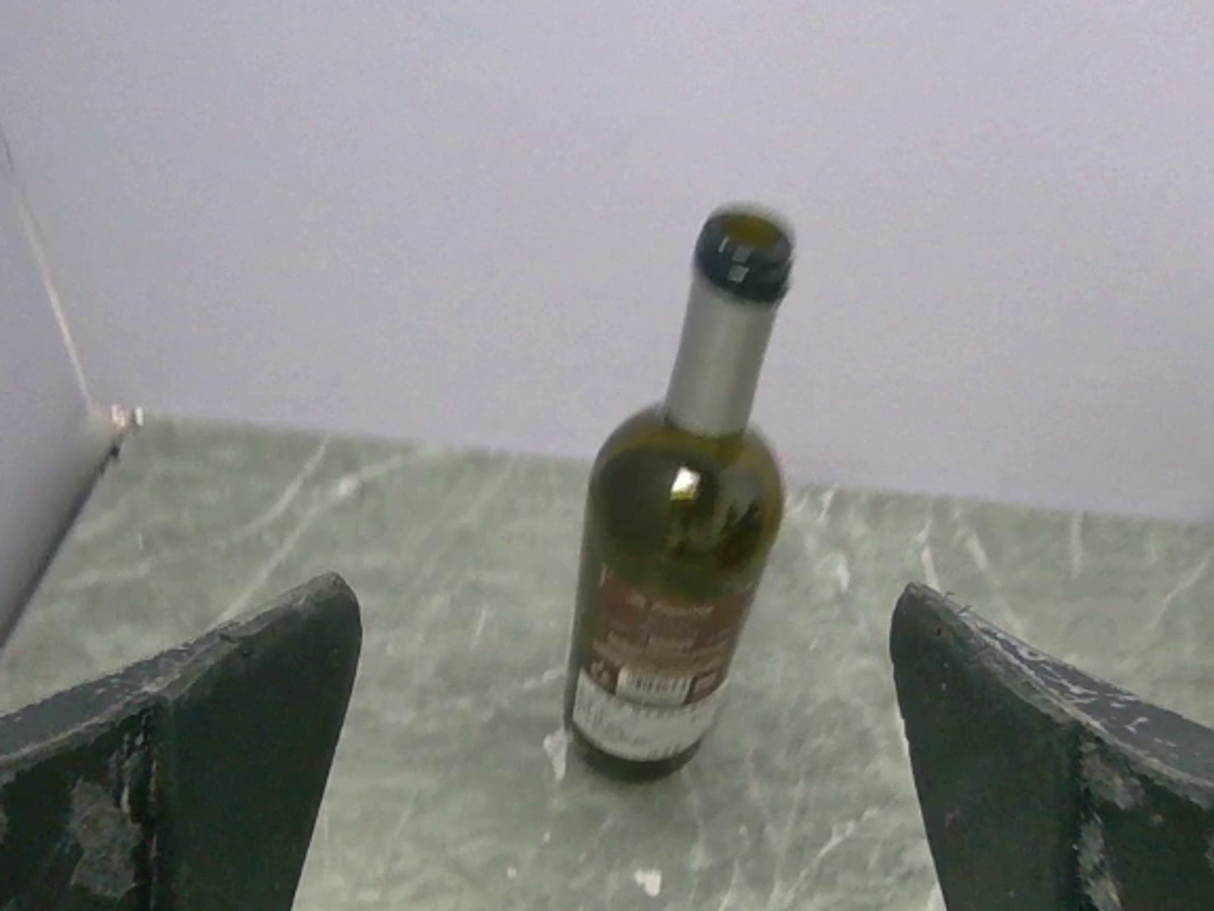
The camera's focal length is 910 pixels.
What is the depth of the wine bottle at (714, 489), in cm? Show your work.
Actual size ≈ 7.0 cm
Edges: (593, 472), (782, 499)
Size in pixels = √((782 − 593)² + (499 − 472)²) = 191 px
Depth = focal length × actual size / size in pixels = 910 × 7.0 / 191 = 33.4 cm
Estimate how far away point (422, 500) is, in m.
0.553
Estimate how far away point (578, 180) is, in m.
0.473
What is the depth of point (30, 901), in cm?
7.2
